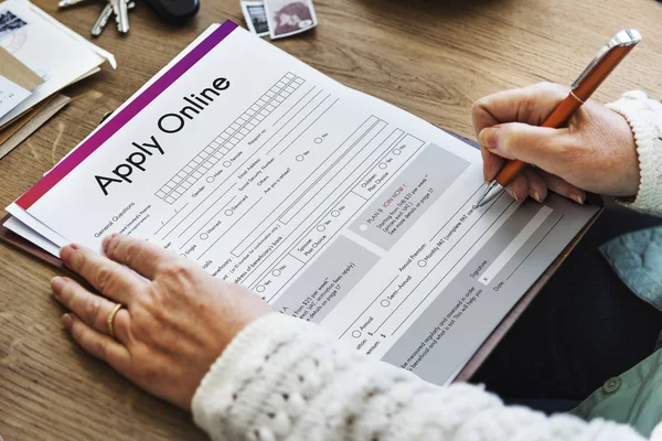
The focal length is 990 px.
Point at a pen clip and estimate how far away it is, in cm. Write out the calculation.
Pixel: (608, 47)
Endpoints: (572, 86), (636, 30)
Size in the image = √((636 − 572)² + (86 − 30)²) = 85 px
Real size ≈ 4.6 cm
Distance from the camera = focal length × real size ÷ size in the image = 990 × 4.6 ÷ 85 = 53.6 cm
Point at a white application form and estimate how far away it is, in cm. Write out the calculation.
Pixel: (308, 203)
Endpoints: (92, 137), (537, 273)
Size in the image = √((537 − 92)² + (273 − 137)²) = 465 px
Real size ≈ 27.9 cm
Distance from the camera = focal length × real size ÷ size in the image = 990 × 27.9 ÷ 465 = 59.4 cm
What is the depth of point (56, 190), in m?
0.595
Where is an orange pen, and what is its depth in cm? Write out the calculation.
Pixel: (572, 101)
Endpoints: (479, 205), (633, 31)
Size in the image = √((633 − 479)² + (205 − 31)²) = 232 px
Real size ≈ 13.2 cm
Distance from the camera = focal length × real size ÷ size in the image = 990 × 13.2 ÷ 232 = 56.3 cm
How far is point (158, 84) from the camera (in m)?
0.635
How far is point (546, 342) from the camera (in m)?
0.681
